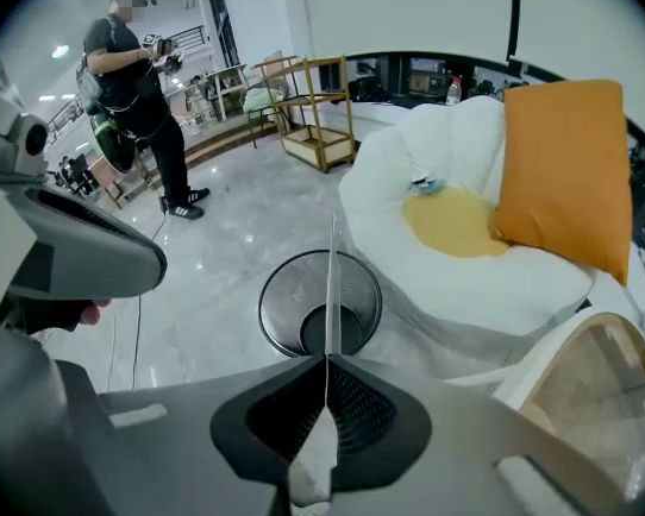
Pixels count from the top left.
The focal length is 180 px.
1. Camera-to-pixel (457, 362) range? Answer in a sentence.
Along the camera's viewing axis, pixel (457, 362) is 414 millimeters out.
2. If I'm looking through this camera, how far away is pixel (424, 143)? Answer in a sentence.
Measured from the camera, pixel (424, 143) is 564 millimeters away.
3. In this image, is pixel (380, 165) over 920 millimeters away from the camera? Write 1 for yes and 0 for no.
0
4. Pixel (215, 148) is how far from pixel (421, 333)? Answer in a sentence.
Between pixel (421, 333) and pixel (215, 148), the distance is 2757 millimeters.
5. Where along the depth axis is pixel (483, 255), counting from the camera? Answer in a sentence.
The photo places pixel (483, 255) at a depth of 393 millimeters.
6. Which one is less deep in the scene, pixel (285, 264) or pixel (215, 148)? Answer in a sentence.
Comparing pixel (285, 264) with pixel (215, 148), the nearer to the camera is pixel (285, 264).
